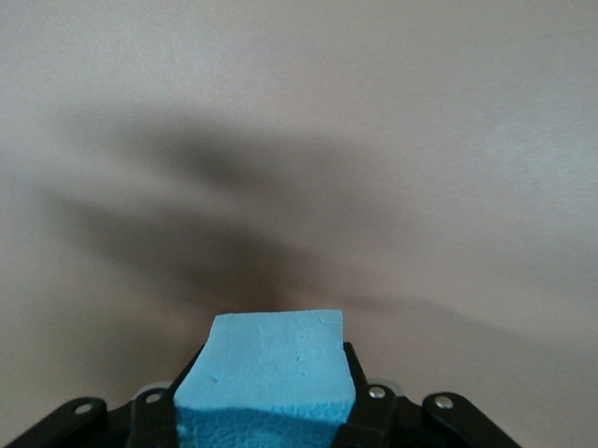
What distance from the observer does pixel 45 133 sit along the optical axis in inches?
11.10

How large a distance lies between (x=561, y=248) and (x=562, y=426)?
117mm

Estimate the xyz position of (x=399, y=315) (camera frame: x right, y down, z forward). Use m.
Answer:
(0.065, 0.060, 0.241)

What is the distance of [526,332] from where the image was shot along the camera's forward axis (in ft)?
0.731

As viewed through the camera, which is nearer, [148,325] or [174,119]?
[174,119]

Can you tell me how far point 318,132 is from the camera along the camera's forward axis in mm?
231

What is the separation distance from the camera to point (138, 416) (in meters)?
0.102

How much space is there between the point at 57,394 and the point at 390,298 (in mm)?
323

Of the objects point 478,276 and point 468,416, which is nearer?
point 468,416

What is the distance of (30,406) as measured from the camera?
1.143 feet

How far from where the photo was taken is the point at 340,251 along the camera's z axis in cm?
24.2

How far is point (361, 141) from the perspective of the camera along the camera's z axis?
22.5cm

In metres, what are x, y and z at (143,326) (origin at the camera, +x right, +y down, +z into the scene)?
(-0.130, 0.083, 0.295)

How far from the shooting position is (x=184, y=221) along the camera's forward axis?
0.267 metres

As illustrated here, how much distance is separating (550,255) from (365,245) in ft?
0.355

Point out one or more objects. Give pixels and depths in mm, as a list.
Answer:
- light blue cube (266, 371): 118 mm

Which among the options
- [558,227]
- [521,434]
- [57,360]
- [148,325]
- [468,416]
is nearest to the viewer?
[468,416]

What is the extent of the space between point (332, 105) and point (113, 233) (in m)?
0.196
